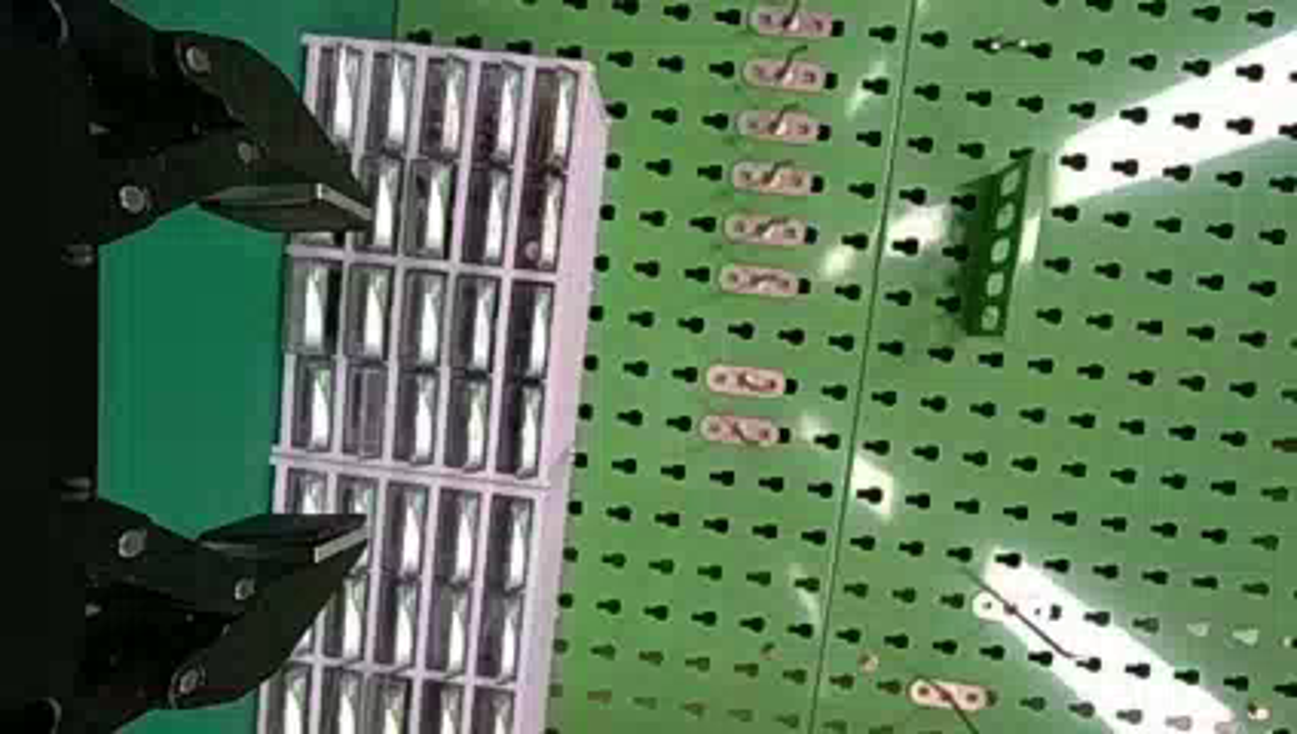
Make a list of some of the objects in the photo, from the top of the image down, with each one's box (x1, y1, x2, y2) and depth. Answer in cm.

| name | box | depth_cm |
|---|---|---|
| silver metal part | [743, 58, 829, 95] | 70.3 |
| silver metal part | [737, 110, 823, 147] | 70.7 |
| silver metal part | [731, 162, 817, 196] | 70.9 |
| silver metal part | [725, 214, 811, 248] | 71.6 |
| silver metal part | [719, 266, 798, 300] | 71.9 |
| silver metal part | [707, 364, 786, 398] | 72.8 |
| silver metal part | [701, 416, 780, 450] | 73.3 |
| silver metal part | [909, 679, 991, 713] | 75.2 |

